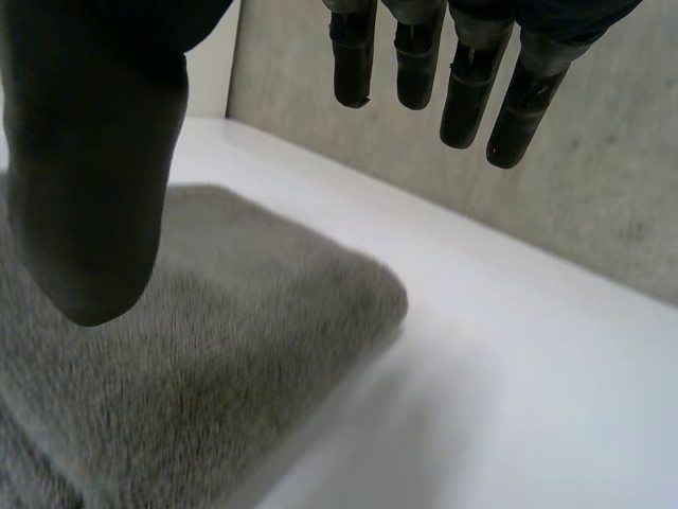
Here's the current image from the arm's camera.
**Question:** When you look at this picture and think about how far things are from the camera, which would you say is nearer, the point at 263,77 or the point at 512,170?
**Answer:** the point at 512,170

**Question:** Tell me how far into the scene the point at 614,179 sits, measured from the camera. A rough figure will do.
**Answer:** approximately 53 centimeters

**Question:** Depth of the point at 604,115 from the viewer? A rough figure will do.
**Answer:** approximately 53 centimeters

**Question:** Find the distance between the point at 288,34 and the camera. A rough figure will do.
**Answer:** approximately 79 centimeters

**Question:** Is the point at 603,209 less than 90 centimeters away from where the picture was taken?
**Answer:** yes

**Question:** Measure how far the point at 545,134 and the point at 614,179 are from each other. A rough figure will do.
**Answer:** approximately 11 centimeters

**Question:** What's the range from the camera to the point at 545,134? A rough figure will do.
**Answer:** approximately 57 centimeters

